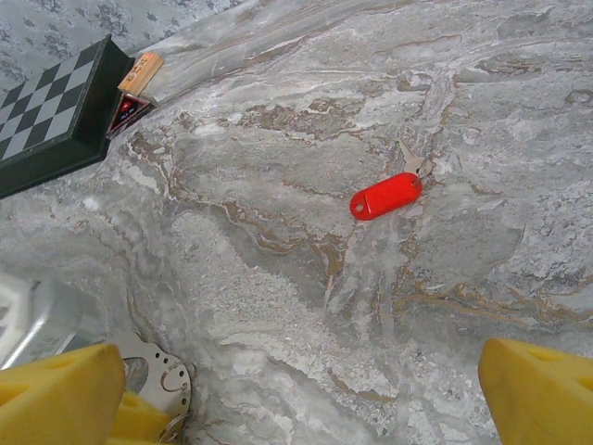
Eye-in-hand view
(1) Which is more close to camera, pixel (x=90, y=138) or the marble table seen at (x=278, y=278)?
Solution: The marble table seen at (x=278, y=278)
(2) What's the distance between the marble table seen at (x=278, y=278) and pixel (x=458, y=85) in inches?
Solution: ~7.3 inches
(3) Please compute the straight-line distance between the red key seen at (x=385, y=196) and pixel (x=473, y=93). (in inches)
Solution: ~3.8 inches
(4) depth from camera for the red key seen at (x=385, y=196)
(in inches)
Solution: ~9.2 inches
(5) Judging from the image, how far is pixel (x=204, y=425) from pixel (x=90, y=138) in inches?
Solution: ~13.4 inches
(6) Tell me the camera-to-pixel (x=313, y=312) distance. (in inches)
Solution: ~9.0 inches
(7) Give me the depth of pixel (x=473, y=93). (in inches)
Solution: ~9.8 inches
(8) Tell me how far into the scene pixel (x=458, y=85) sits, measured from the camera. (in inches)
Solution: ~10.1 inches
